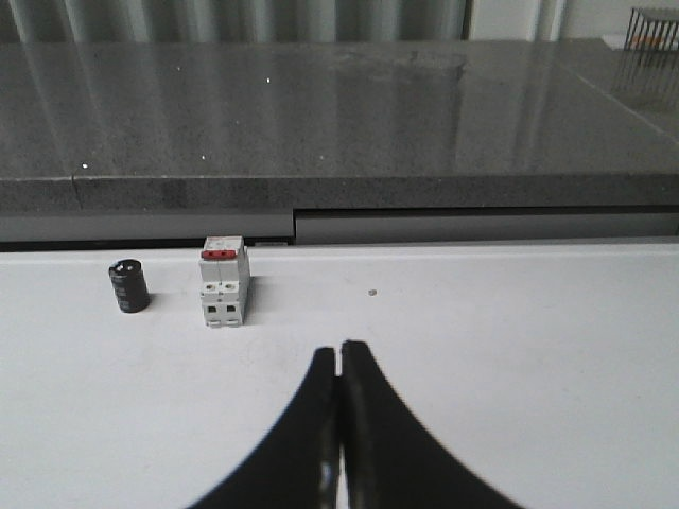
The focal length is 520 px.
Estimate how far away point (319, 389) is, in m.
0.091
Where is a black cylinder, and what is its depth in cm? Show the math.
Location: (125, 273)
Edge pixels: (122, 260), (136, 312)
Size in pixels = sqrt((136 - 122)^2 + (312 - 260)^2) = 54 px
Actual size ≈ 5.4 cm
Depth = focal length * actual size / size in pixels = 520 * 5.4 / 54 = 52.0 cm
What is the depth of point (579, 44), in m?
1.040
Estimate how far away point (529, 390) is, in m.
0.441
